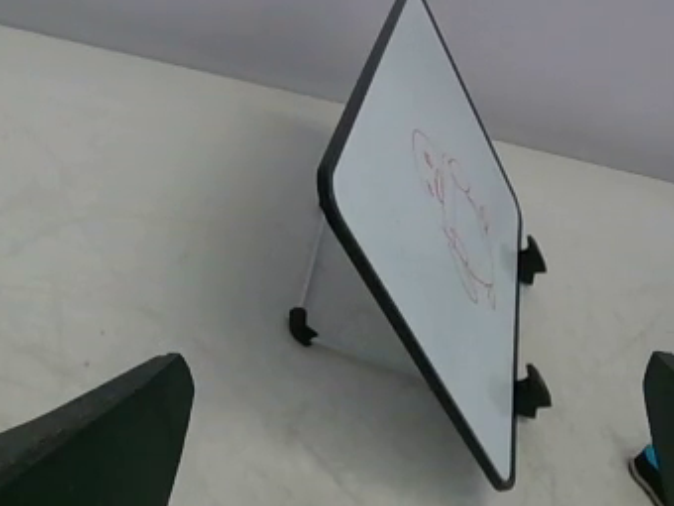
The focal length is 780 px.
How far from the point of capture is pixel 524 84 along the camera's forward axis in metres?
0.793

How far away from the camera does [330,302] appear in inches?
19.72

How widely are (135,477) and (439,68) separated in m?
0.463

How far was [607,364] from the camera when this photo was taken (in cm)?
57.1

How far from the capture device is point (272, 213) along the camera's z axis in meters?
0.548

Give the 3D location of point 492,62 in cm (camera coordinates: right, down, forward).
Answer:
(15.5, -18.8, 76.3)

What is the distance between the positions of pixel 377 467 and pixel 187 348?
121 mm

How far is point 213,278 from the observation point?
0.477m

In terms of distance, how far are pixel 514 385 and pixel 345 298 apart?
0.122 metres

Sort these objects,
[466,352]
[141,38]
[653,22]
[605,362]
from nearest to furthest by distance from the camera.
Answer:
[466,352]
[605,362]
[141,38]
[653,22]

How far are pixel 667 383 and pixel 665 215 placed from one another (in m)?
0.767

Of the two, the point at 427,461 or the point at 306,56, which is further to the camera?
the point at 306,56

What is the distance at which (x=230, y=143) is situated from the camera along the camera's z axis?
0.596m

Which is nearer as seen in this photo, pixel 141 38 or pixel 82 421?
pixel 82 421

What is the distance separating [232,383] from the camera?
0.422 meters

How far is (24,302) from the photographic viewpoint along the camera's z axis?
415 millimetres

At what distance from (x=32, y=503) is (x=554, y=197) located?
27.73 inches

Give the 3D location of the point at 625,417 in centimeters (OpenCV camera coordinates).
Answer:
(20.4, 11.7, 52.8)

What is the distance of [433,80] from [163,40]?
26.6 cm

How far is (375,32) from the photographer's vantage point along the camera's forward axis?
712 millimetres

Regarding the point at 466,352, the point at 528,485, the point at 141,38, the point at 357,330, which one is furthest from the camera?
the point at 141,38

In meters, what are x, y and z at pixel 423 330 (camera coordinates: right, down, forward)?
(0.042, 0.037, 0.369)

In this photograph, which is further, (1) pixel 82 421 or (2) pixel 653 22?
(2) pixel 653 22
